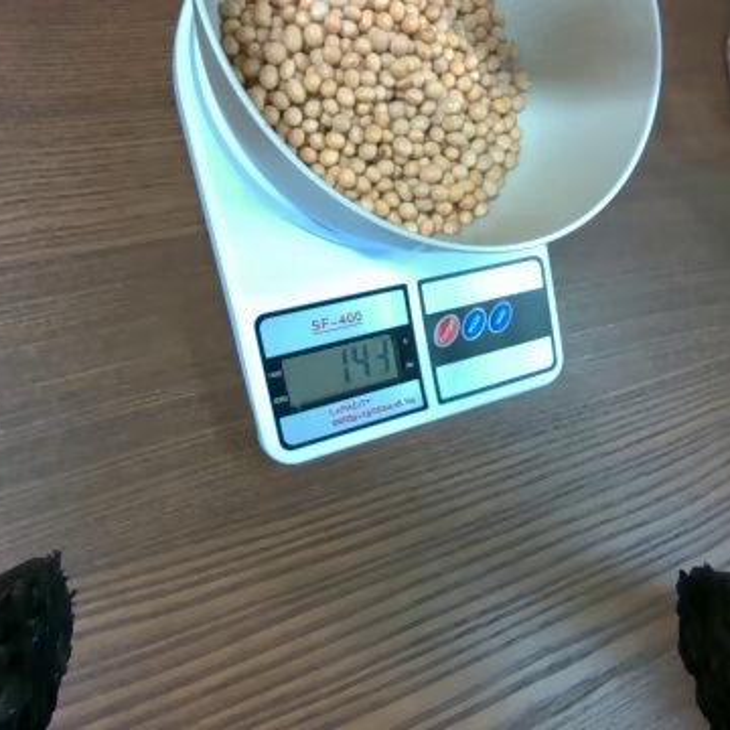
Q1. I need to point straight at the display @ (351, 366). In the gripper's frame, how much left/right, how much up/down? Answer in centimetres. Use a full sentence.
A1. The sideways and vertical offset from the gripper's axis to the display @ (351, 366) is 1.6 cm to the left and 4.7 cm down.

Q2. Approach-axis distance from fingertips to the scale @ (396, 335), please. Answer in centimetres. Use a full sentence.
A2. Along where the gripper points, the separation between its tips and the scale @ (396, 335) is 18.7 cm.

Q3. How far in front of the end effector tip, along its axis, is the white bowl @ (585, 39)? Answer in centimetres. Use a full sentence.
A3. The approach depth from the fingertips to the white bowl @ (585, 39) is about 21.8 cm.

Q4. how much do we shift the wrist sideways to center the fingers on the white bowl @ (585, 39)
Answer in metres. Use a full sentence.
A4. For the fingers to line up with the white bowl @ (585, 39), the hand should shift 0.076 m to the right.

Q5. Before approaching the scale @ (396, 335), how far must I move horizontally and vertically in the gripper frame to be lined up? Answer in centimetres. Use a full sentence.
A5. The in-plane displacement from the gripper axis to the scale @ (396, 335) amounts to 0.2 cm to the right and 3.9 cm down.

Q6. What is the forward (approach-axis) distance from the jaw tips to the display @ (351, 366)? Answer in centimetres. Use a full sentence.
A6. Depth-wise, along the approach, the display @ (351, 366) lies in front of the fingers by 17.4 cm.

